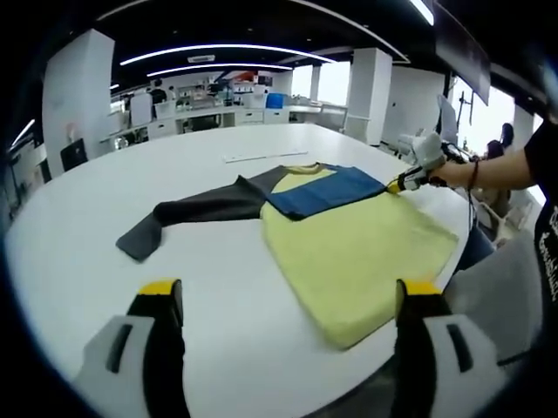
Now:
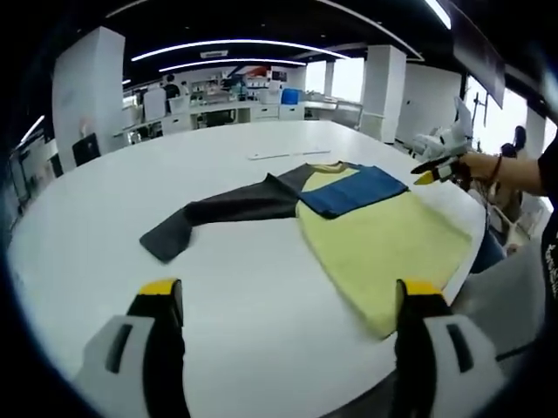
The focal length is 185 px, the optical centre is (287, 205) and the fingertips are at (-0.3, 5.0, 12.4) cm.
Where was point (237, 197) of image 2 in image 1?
[207, 198]
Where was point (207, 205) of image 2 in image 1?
[175, 205]
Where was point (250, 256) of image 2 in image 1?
[213, 256]
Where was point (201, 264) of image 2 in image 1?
[171, 264]
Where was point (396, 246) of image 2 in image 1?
[369, 247]
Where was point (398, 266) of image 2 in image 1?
[369, 268]
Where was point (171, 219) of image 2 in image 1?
[145, 219]
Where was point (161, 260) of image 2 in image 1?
[136, 259]
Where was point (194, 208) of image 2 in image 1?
[163, 209]
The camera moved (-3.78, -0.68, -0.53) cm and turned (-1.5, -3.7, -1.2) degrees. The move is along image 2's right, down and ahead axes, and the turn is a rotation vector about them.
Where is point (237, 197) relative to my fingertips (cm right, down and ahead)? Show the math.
Same point in image 1: (207, 198)
Lens distortion: too large to triangulate
Depth ~ 33.0 cm
Right of the camera ~ -9.1 cm
Down from the camera ~ -1.6 cm
Offset = (right, down, depth) - fingertips = (-9.1, -1.6, 33.0) - (-0.3, 5.0, 12.4) = (-8.8, -6.6, 20.6) cm
Between the fingers? no
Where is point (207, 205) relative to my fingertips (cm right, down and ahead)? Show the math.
Same point in image 1: (175, 205)
Lens distortion: too large to triangulate
Depth ~ 29.6 cm
Right of the camera ~ -13.7 cm
Down from the camera ~ -0.1 cm
Offset = (right, down, depth) - fingertips = (-13.7, -0.1, 29.6) - (-0.3, 5.0, 12.4) = (-13.4, -5.1, 17.2) cm
Between the fingers? no
